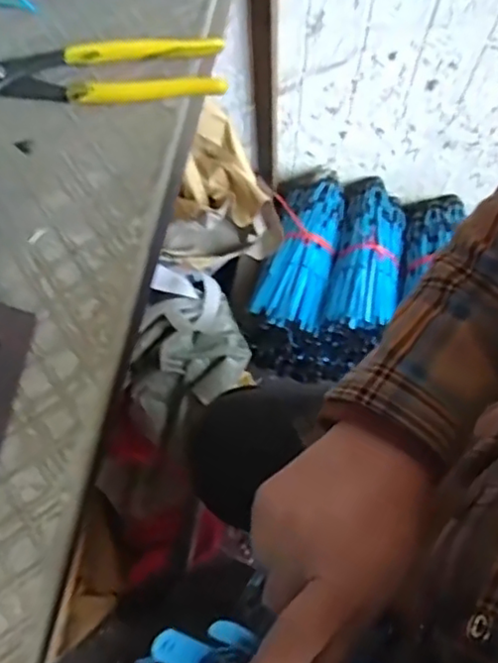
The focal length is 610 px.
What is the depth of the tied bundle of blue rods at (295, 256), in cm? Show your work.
Opposite edges: (319, 179), (281, 328)
Actual span ≈ 26.4 cm
Apparent span = √((319 − 281)² + (328 − 179)²) = 154 px
Distance = focal length × actual span ÷ apparent span = 610 × 26.4 ÷ 154 = 104.6 cm
